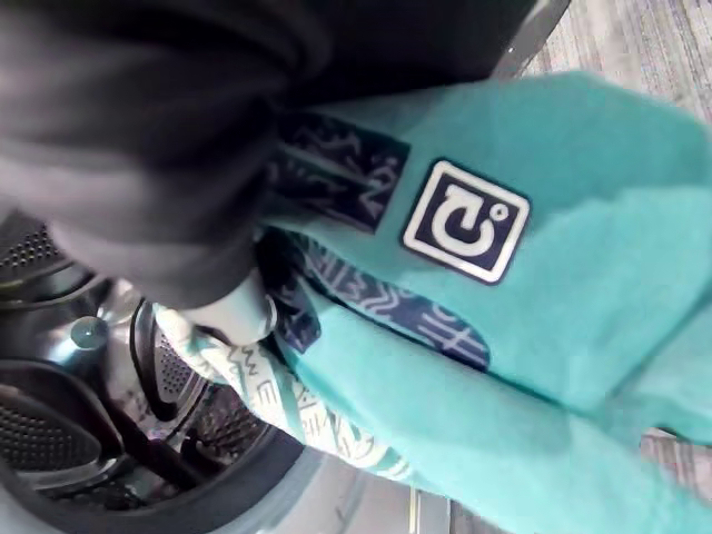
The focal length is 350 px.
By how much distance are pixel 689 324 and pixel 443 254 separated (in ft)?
0.22

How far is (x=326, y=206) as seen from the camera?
9.8cm

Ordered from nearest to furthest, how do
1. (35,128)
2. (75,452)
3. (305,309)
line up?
(35,128) < (305,309) < (75,452)

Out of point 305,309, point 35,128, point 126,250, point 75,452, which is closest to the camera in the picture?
point 35,128

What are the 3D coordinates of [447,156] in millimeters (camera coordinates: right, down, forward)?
(26, -34, 90)

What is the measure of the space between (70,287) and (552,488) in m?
0.63

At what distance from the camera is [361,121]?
0.09 m

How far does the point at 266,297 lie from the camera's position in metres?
0.11

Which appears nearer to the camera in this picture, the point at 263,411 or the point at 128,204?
the point at 128,204

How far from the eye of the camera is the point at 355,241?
9.8 cm

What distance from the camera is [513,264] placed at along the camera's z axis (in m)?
0.09

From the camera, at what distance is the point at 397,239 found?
9.2 centimetres

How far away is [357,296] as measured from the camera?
0.320 ft

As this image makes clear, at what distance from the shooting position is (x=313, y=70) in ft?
0.22

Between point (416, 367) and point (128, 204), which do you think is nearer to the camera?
point (128, 204)

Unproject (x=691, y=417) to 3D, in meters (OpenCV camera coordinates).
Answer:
(0.091, 0.035, 0.092)

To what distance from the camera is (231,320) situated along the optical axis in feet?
0.33

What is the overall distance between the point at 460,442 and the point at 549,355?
0.106ft

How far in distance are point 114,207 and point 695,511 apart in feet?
0.51

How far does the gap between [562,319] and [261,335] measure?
0.09m

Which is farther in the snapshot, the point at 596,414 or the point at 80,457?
the point at 80,457

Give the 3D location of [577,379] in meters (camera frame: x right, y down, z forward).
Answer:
(0.060, 0.024, 0.091)
